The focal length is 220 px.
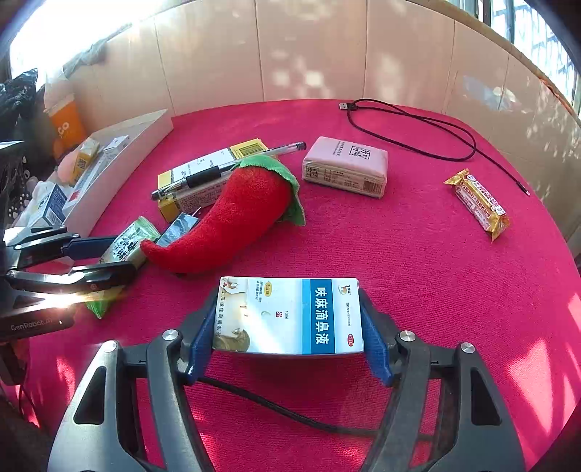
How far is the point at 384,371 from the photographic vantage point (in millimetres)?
65

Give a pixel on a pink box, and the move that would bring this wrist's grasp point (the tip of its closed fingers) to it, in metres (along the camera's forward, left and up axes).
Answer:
(345, 165), offset (0.047, -0.047, 0.096)

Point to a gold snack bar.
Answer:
(479, 203)

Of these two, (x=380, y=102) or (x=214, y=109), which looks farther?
(x=214, y=109)

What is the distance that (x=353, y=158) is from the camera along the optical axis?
17.9 cm

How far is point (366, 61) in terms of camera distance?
305 mm

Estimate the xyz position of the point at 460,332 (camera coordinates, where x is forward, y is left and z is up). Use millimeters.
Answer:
(105, -114, -63)

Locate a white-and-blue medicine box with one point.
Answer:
(291,316)

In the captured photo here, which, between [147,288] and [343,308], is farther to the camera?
[147,288]

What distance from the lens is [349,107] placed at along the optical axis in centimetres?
32.0

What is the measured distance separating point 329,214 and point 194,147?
21.5cm

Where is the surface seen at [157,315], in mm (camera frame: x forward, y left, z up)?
(129, 90, -54)

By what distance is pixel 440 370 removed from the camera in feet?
0.19

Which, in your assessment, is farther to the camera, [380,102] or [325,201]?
[380,102]

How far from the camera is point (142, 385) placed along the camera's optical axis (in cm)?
9.7

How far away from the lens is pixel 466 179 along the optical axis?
0.17 metres

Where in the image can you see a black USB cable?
[410, 117]

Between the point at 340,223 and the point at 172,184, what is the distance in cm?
14.4

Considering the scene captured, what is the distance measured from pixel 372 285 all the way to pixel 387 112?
1.132 feet

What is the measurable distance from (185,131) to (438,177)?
377 millimetres

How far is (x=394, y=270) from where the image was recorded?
142 mm
